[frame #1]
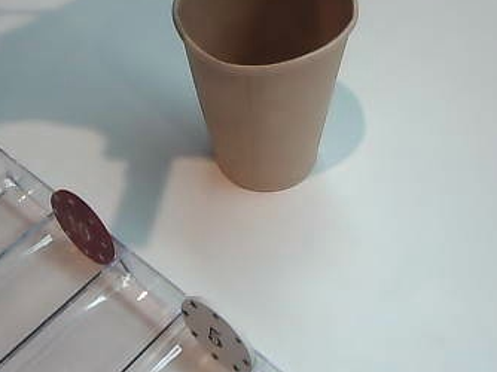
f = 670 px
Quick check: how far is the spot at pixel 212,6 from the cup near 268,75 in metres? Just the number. 0.063
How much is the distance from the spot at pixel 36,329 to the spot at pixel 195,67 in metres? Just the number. 0.131
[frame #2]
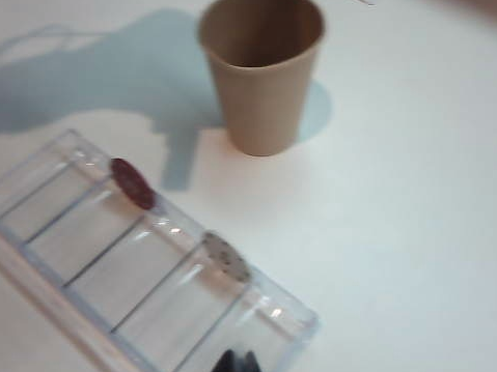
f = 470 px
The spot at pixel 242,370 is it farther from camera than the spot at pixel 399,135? no
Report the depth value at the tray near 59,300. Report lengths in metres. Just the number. 0.285
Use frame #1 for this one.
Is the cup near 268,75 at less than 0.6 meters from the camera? yes
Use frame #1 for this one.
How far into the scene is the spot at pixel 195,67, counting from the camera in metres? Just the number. 0.279
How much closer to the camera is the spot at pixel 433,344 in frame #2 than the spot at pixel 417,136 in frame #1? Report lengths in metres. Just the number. 0.096
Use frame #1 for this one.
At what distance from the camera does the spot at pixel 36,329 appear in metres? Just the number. 0.292
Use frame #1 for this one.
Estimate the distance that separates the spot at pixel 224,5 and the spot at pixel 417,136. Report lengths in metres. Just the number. 0.123
